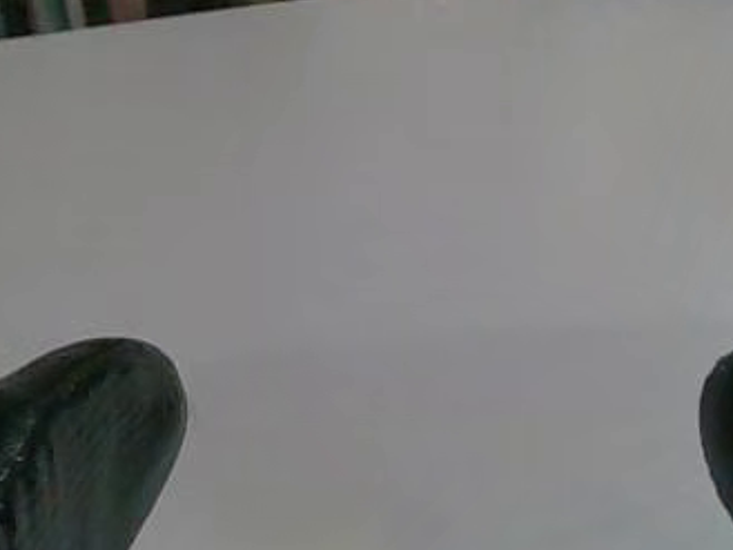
please estimate depth for the surface at (116, 484)
Measure in inches. Number only.
3.6
Give me the depth of the surface at (18, 433). Measure in inches. Number only.
2.8
Which is nearer to us in this shot, the surface at (177, 428) or the surface at (52, 448)?
surface at (52, 448)
What's the distance between the surface at (18, 433) and the surface at (177, 428)? Measure in inches. Number only.
1.6
What's the distance to the surface at (41, 444) from the camera position? Measure in inches. Number only.
2.8
how far away is the surface at (108, 517) from the camera in this shot
Measure in inches. Number only.
3.4
